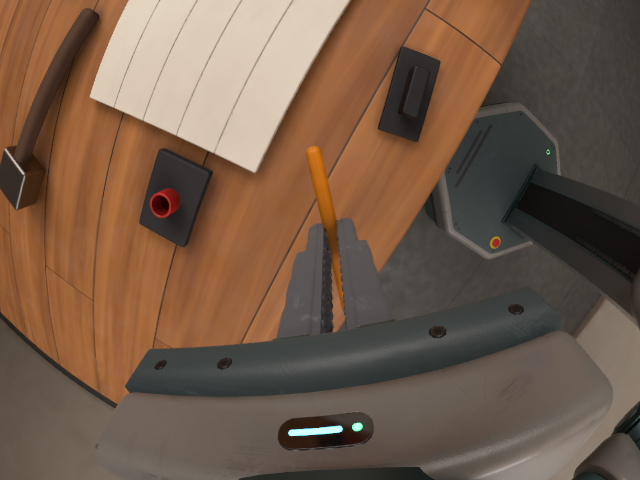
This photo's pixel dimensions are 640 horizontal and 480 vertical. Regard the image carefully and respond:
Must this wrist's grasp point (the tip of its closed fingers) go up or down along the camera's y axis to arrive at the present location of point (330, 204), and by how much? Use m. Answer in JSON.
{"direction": "up", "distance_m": 0.021}

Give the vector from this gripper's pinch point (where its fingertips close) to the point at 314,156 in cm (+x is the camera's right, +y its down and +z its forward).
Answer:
(-1.3, -5.0, -3.1)

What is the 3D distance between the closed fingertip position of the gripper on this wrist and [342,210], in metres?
0.11

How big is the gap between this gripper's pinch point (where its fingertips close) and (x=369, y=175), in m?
0.12

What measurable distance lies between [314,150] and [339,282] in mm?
97

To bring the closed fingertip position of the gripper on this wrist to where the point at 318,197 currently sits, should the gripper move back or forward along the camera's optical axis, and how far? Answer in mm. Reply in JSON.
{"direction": "back", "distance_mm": 20}

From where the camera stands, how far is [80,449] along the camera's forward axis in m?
1.35

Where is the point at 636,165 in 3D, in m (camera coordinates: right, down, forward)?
(2.003, -0.471, 0.985)

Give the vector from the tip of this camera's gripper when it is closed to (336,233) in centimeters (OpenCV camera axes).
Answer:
(0.2, -0.2, -1.0)

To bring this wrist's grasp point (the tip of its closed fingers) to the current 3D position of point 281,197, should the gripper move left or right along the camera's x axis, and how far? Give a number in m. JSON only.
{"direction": "left", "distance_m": 0.051}

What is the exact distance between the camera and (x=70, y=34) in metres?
0.20

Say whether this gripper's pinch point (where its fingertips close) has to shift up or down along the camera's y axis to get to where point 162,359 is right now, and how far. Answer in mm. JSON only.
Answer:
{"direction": "down", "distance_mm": 41}

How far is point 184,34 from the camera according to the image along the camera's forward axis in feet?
0.75

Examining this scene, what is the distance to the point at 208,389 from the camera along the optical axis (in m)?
0.07

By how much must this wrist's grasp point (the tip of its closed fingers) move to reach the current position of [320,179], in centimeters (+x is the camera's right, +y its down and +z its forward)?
(-0.9, -3.6, -2.5)

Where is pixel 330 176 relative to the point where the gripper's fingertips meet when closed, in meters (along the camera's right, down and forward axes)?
(0.001, -0.064, 0.091)

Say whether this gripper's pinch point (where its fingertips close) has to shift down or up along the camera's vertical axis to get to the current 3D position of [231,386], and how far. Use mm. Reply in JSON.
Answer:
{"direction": "down", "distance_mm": 40}

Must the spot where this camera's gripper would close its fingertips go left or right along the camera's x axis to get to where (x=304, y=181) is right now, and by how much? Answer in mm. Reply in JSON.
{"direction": "left", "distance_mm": 26}
